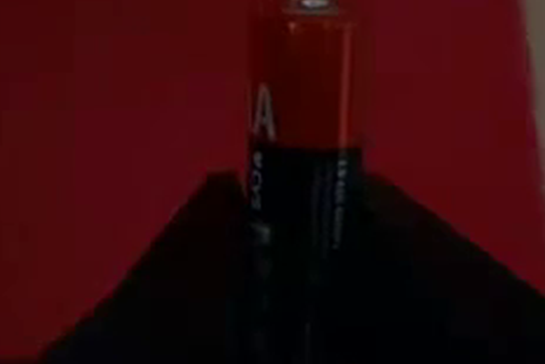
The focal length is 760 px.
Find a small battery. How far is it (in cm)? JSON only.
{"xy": [306, 132], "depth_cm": 8.5}
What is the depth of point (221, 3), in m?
0.183
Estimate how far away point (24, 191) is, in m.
0.179
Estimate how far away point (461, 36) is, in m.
0.207
